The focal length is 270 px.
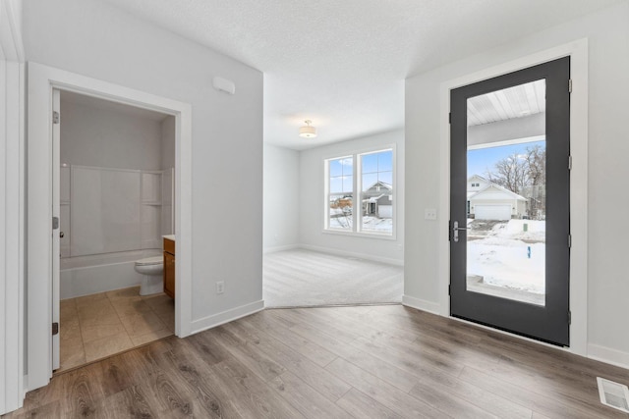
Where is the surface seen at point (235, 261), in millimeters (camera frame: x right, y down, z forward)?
(-841, 553, 2861)

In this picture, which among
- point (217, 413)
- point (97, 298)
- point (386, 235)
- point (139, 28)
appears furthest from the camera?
point (386, 235)

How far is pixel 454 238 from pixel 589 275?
3.35 feet

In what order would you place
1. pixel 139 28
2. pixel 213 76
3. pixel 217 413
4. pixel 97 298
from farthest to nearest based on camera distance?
pixel 97 298, pixel 213 76, pixel 139 28, pixel 217 413

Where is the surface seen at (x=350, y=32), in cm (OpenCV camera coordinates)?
(32, -158, 241)

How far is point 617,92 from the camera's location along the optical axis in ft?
6.72

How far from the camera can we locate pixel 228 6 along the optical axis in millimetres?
2086

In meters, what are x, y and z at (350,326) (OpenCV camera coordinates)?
(0.36, 1.17, 2.68)

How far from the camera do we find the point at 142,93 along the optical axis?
2209mm

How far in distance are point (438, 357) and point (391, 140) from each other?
170 inches

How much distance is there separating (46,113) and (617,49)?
4120 millimetres

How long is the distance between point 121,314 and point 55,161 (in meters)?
1.85

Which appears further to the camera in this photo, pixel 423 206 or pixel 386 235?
pixel 386 235

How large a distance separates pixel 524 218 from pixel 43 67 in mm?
3904

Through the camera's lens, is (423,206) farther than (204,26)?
Yes

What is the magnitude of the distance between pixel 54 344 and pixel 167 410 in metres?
1.07

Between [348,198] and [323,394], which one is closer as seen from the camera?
[323,394]

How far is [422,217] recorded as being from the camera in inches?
122

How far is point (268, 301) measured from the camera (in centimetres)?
335

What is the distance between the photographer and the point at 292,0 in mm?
2023

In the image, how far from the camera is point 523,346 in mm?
2287

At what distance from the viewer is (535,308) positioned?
93.7 inches

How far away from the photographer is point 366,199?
613 cm
